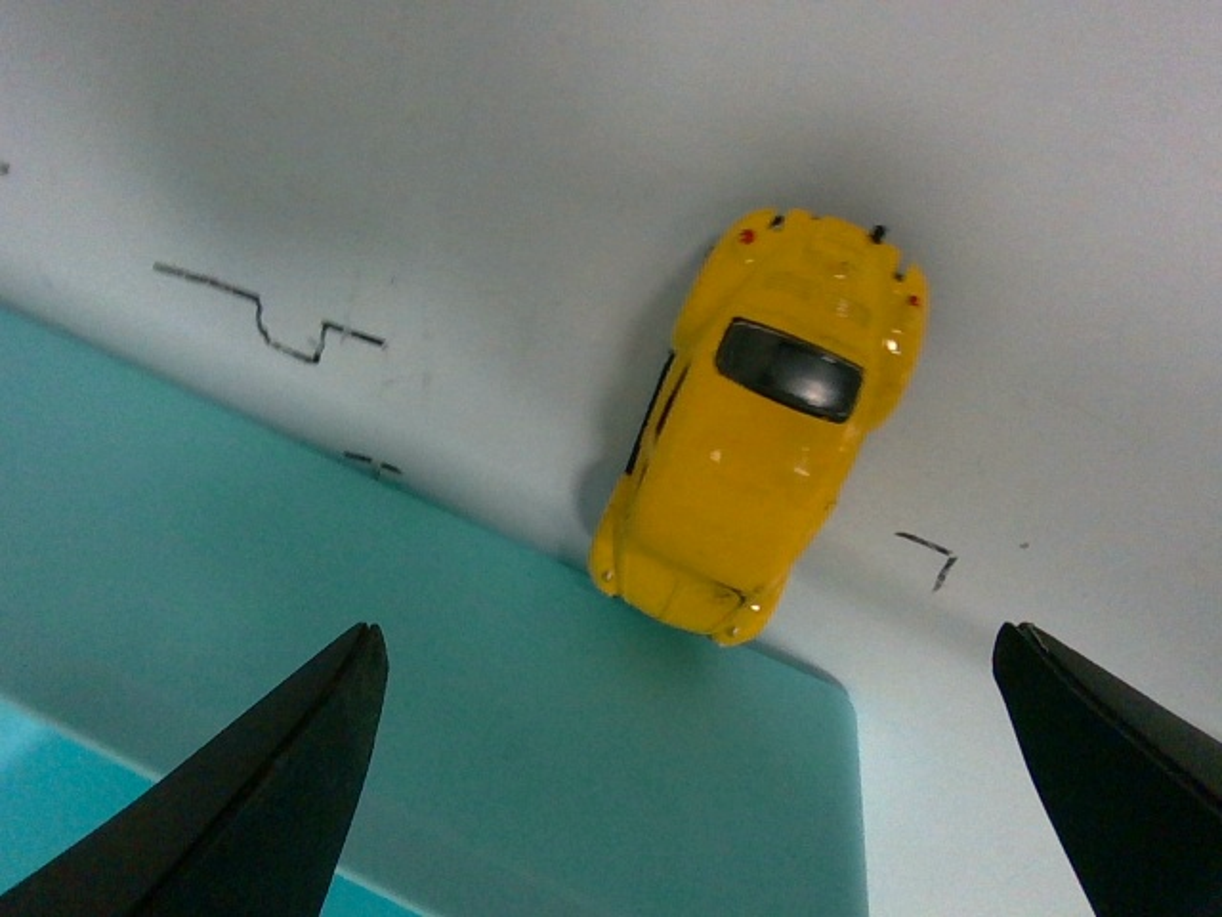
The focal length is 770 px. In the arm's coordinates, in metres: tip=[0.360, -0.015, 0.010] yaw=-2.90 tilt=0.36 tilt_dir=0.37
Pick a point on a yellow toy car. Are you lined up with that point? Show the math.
Yellow toy car: pixel (764, 430)
Going straight down, the gripper lands at: (752, 449)
Gap right in the picture ~ 0.001 m
Gap up in the picture ~ 0.004 m
Picture right, in the arm's axes = (cos(yaw), sin(yaw)) = (cos(-2.90), sin(-2.90)) = (-0.971, -0.239)
Picture up, in the arm's axes = (-sin(yaw), cos(yaw)) = (0.239, -0.971)
Move = gap right * picture right + gap up * picture up = 0.001 * (-0.971, -0.239) + 0.004 * (0.239, -0.971) = (0.000, -0.004) m
Target = tip + move = (0.360, -0.015) + (0.000, -0.004) = (0.360, -0.019) m
Length of the move = sqrt(0.000**2 + (-0.004)**2) = 0.004 m
Lined up (within 0.02 m)? 0.004 < 0.02, so yes
